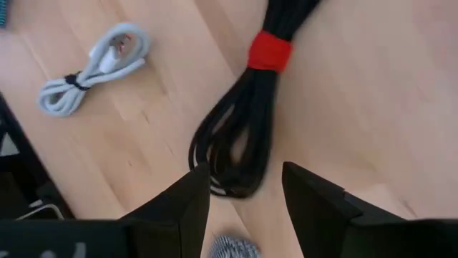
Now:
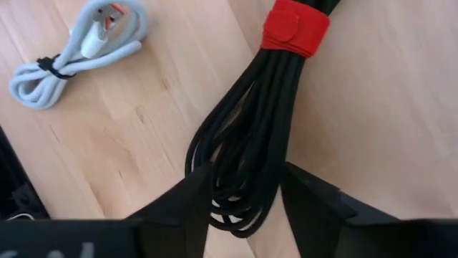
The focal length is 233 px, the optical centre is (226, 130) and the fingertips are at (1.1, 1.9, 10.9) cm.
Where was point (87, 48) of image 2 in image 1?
[105, 65]
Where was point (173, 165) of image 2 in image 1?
[175, 156]
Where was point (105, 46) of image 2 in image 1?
[118, 63]
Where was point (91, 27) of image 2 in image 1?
[107, 50]
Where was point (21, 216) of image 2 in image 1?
[44, 208]
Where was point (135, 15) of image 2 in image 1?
[139, 39]
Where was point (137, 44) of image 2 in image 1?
[141, 61]
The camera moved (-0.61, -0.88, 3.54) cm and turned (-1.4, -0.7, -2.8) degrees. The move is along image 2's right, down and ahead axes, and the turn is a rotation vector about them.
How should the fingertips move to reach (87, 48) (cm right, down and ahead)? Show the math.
Match in image 1: (105, 65)
Lens distortion: small
With the camera's turn undone = (105, 65) rotated by (1.4, 0.7, 2.8) degrees = (111, 53)
Disparity in x = 111 - 87 = 24 px
Pixels from centre = 111 - 226 = -115 px
Depth = (focal length * move right - pixels from centre * move ahead) / disparity = (233 * (-0.61) - (-115) * 3.54) / 24 = (-142.13 - (-407.1)) / 24 = 264.97 / 24 = 11.0 cm
Right of the camera = (x - centre x) * depth / focal length = (87 - 226) * 11.0 / 233 = -6.6 cm
Down from the camera = (y - centre y) * depth / focal length = (48 - 130) * 11.0 / 233 = -3.9 cm
From the fingertips = (right, down, depth) - fingertips = (-6.6, -3.9, 11.0) - (1.1, 1.9, 10.9) = (-7.7, -5.8, 0.1) cm
Between the fingers? no
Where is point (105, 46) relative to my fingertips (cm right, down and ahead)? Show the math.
Match in image 1: (118, 63)
Lens distortion: small
With the camera's turn undone = (118, 63) rotated by (1.4, 0.7, 2.8) degrees = (124, 52)
Disparity in x = 124 - 105 = 19 px
Pixels from centre = 124 - 226 = -102 px
Depth = (focal length * move right - pixels from centre * move ahead) / disparity = (233 * (-0.61) - (-102) * 3.54) / 19 = (-142.13 - (-361.08)) / 19 = 218.95 / 19 = 11.5 cm
Right of the camera = (x - centre x) * depth / focal length = (105 - 226) * 11.5 / 233 = -6.0 cm
Down from the camera = (y - centre y) * depth / focal length = (46 - 130) * 11.5 / 233 = -4.1 cm
From the fingertips = (right, down, depth) - fingertips = (-6.0, -4.1, 11.5) - (1.1, 1.9, 10.9) = (-7.1, -6.0, 0.6) cm
Between the fingers? no
